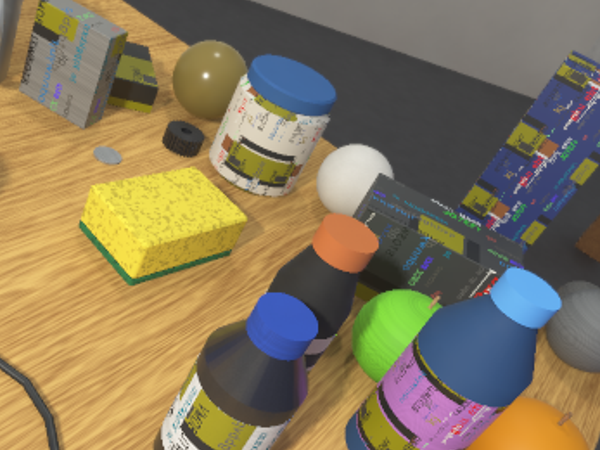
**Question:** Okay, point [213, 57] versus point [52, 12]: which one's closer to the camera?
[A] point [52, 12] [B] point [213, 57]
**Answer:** A

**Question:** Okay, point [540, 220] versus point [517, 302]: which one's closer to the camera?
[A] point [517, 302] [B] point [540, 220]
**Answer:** A

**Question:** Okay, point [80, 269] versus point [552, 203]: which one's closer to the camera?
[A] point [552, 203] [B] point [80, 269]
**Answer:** B

